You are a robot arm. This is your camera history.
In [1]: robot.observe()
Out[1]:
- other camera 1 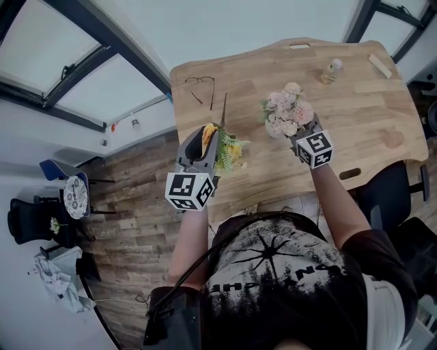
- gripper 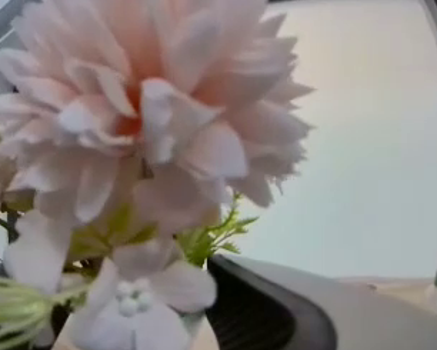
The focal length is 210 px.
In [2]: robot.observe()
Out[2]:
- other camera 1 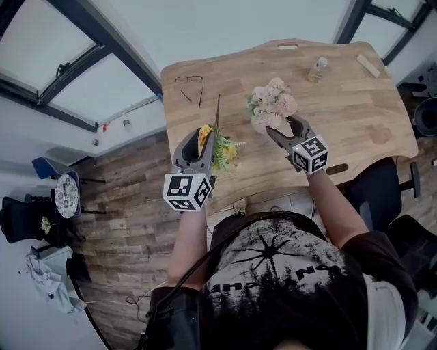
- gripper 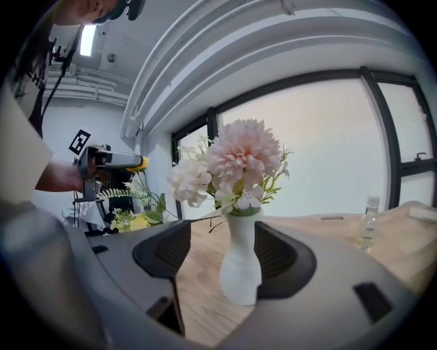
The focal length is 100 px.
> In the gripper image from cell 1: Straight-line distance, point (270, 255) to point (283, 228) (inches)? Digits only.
5
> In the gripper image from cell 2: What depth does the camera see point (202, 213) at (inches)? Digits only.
57
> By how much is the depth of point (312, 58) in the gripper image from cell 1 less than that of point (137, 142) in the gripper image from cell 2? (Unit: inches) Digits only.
36
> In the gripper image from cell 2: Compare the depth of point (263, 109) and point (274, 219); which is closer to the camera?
point (274, 219)
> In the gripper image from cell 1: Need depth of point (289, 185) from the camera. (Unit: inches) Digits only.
35
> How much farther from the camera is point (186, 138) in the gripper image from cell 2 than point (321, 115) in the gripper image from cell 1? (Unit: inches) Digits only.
26
